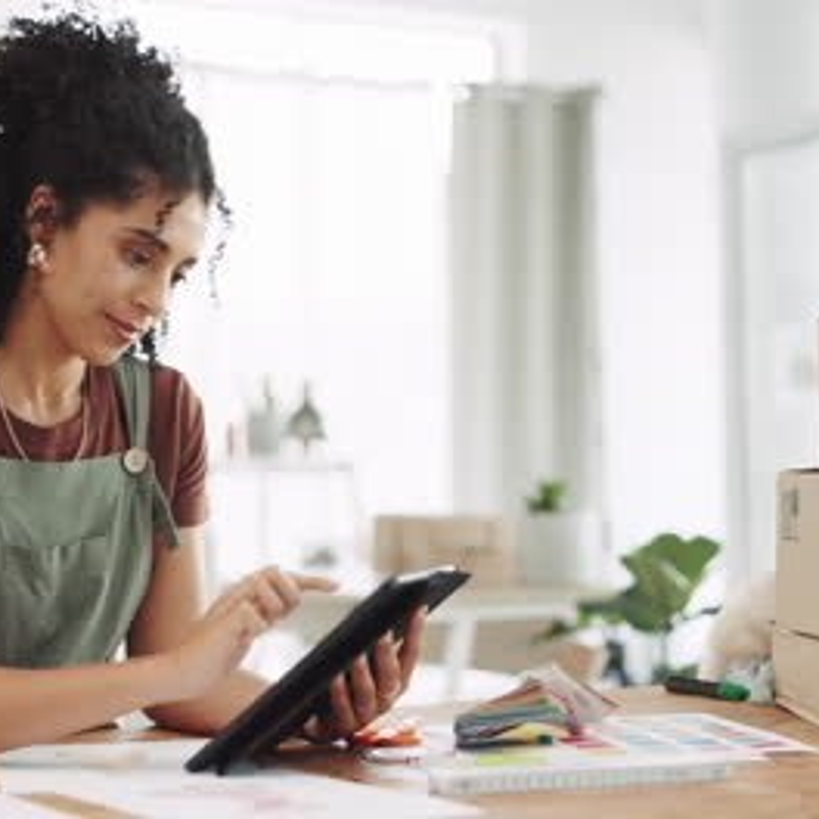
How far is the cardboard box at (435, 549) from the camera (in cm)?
393.9
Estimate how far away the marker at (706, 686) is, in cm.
144.6
